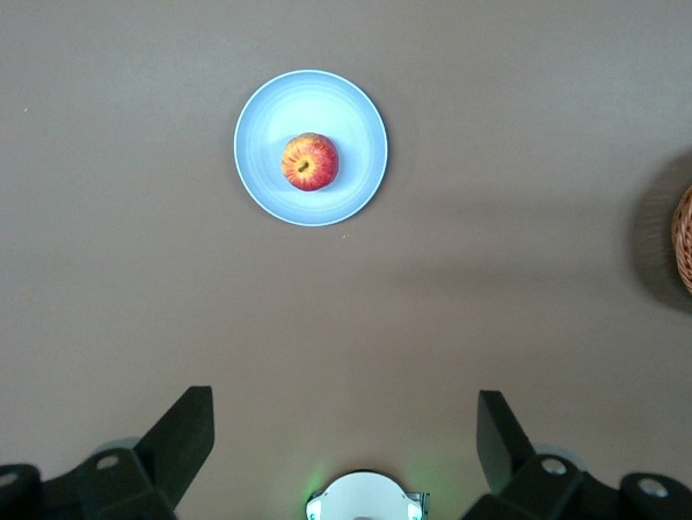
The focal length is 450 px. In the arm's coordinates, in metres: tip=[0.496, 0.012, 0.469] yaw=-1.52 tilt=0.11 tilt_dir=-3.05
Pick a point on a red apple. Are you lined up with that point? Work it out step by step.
Red apple: at (310, 160)
Spot straight below the gripper: (365, 223)
Gap right in the image ≈ -0.066 m
Gap up in the image ≈ 0.088 m
Image right, in the arm's axes = (cos(yaw), sin(yaw)) = (cos(-1.52), sin(-1.52)) = (0.051, -0.999)
Image up, in the arm's axes = (-sin(yaw), cos(yaw)) = (0.999, 0.051)
Move = gap right × image right + gap up × image up = -0.066 × (0.051, -0.999) + 0.088 × (0.999, 0.051) = (0.085, 0.070) m
New position = tip + move = (0.496, 0.012) + (0.085, 0.070) = (0.581, 0.082) m
Length of the move = √(0.085² + 0.070²) = 0.110 m
Lined up (within 0.02 m)? 0.110 ≥ 0.02, so no
